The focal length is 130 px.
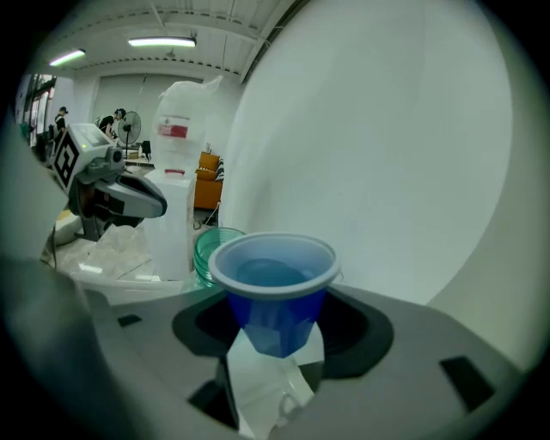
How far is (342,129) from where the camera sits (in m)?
0.145

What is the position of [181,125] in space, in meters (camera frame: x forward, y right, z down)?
(0.457, -0.461, -0.442)

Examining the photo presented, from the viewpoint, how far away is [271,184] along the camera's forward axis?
31.4 centimetres

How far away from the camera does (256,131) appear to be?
0.527 meters

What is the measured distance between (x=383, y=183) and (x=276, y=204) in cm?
21.0

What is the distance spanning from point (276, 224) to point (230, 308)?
0.210m

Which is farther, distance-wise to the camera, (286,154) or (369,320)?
(286,154)

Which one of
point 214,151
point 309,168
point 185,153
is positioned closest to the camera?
point 309,168

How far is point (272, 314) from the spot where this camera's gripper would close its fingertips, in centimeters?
4.8

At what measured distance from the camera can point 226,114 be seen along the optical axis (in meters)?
2.716

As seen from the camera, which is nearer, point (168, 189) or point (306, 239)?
point (306, 239)

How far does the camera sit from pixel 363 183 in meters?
0.121

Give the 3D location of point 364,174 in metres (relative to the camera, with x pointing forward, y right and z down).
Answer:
(0.120, 0.092, -0.046)

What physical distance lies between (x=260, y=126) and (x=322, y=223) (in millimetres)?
512

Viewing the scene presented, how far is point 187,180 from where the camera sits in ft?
2.066

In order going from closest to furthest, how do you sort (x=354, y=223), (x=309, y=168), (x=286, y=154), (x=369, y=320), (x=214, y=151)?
(x=369, y=320), (x=354, y=223), (x=309, y=168), (x=286, y=154), (x=214, y=151)

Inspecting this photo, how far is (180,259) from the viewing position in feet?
2.616

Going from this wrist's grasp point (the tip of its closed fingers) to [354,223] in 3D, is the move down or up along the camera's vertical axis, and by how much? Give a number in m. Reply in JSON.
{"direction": "up", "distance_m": 0.047}

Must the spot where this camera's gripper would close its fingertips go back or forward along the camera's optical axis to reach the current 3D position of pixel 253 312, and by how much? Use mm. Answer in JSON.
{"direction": "back", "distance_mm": 46}

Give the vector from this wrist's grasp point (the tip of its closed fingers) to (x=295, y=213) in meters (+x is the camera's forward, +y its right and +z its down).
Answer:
(0.114, 0.036, -0.059)

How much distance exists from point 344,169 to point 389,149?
5.7 cm

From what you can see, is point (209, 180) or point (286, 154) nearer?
point (286, 154)

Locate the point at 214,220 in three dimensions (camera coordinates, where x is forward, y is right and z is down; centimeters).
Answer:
(165.6, -86.5, 4.3)

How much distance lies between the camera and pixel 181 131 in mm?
473

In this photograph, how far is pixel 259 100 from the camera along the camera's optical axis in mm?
617

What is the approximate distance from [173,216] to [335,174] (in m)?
0.833

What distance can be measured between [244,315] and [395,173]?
0.165 m
